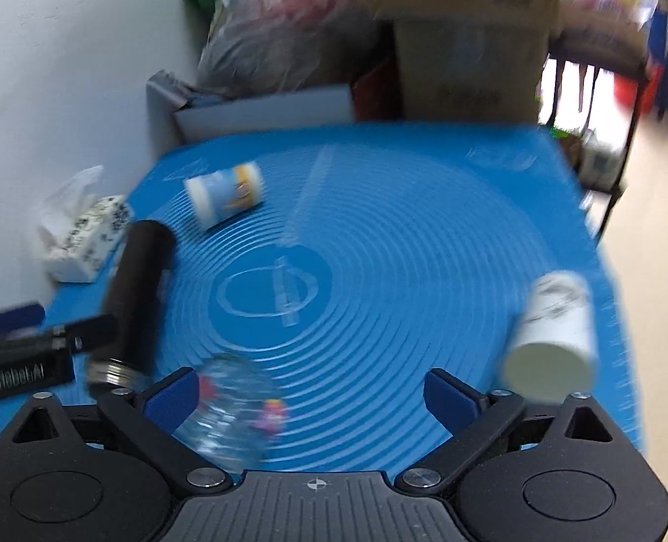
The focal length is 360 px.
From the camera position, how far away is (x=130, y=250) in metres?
0.336

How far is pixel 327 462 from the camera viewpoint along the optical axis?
23.2cm

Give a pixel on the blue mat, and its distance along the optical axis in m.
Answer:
(415, 247), 0.356 m

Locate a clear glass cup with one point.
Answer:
(229, 407)

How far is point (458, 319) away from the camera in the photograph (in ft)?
0.959

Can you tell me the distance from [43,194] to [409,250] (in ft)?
1.676

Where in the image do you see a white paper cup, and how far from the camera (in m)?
(553, 334), 0.196 m

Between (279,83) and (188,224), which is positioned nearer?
(188,224)

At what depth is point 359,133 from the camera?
0.538 meters

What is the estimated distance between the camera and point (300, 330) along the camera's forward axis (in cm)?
31.4

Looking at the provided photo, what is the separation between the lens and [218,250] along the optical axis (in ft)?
1.345

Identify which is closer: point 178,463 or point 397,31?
point 178,463

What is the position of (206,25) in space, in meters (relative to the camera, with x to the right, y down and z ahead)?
(-0.302, -0.605, 0.705)

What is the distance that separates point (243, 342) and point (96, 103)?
1.628ft

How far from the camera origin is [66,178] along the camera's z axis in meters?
0.444

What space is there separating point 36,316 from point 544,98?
2.346ft

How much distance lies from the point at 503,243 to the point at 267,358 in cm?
25.2

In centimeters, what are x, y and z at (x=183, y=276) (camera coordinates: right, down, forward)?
(-17.1, 0.5, 39.2)

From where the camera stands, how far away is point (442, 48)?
0.478 m

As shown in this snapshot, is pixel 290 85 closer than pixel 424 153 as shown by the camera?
No
